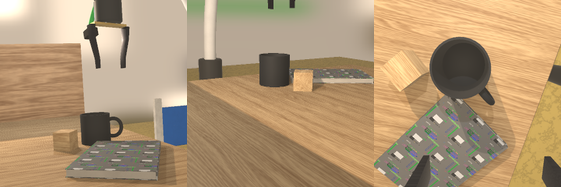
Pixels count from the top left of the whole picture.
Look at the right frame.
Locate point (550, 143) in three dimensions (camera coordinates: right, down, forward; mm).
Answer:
(554, 335, 1069)

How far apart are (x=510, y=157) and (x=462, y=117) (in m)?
0.139

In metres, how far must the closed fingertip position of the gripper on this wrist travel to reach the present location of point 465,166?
0.241

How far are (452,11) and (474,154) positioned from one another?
268mm

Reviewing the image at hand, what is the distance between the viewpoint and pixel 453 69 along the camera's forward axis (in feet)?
0.950

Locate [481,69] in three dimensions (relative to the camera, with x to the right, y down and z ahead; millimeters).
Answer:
(26, -43, 288)

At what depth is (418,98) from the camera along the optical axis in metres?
0.310

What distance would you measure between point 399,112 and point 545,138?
3.353 feet

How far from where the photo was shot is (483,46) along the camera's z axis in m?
0.281

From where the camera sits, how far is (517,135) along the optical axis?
1.056ft

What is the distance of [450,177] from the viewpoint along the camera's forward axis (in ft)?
1.098

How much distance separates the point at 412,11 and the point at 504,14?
0.156 m

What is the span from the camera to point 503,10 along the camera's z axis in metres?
0.266

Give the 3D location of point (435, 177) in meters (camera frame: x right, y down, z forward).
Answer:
(-0.068, 0.175, 0.336)

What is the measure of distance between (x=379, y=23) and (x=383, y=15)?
0.052 ft

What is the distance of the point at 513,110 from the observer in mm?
309

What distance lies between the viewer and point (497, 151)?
12.42 inches

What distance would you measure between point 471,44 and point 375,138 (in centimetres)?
27.4

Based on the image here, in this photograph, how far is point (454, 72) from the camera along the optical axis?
0.954 feet
